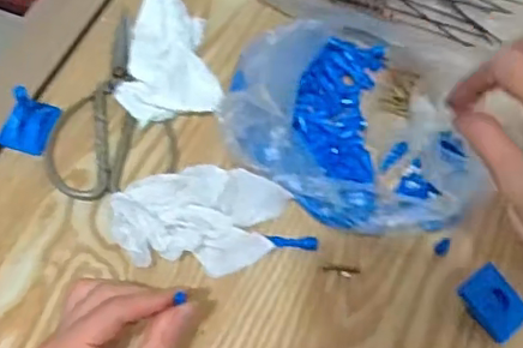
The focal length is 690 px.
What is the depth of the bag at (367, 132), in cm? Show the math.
Edge pixels: (246, 50), (461, 219)
Actual size ≈ 19.8 cm
Size in pixels = √((461 - 246)² + (219 - 50)²) = 273 px
Depth = focal length × actual size / size in pixels = 690 × 19.8 / 273 = 50.0 cm
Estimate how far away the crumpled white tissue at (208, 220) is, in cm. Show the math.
Edge pixels: (105, 221), (274, 247)
Actual size ≈ 11.5 cm
Size in pixels = √((274 - 105)² + (247 - 221)²) = 171 px
Depth = focal length × actual size / size in pixels = 690 × 11.5 / 171 = 46.4 cm
